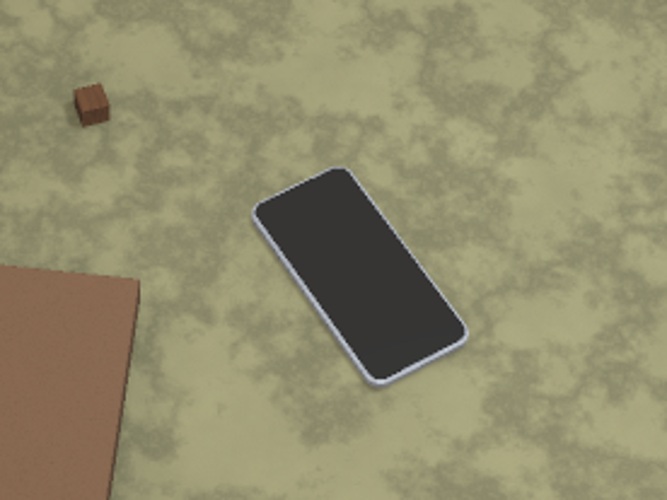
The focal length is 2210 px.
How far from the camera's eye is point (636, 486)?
1.301m

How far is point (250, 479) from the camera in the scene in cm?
128.8

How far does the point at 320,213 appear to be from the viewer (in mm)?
1383

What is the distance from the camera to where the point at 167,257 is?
136.8 cm

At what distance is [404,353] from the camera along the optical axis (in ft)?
4.367

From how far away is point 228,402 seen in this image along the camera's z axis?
1315 mm

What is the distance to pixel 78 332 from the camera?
51.42 inches
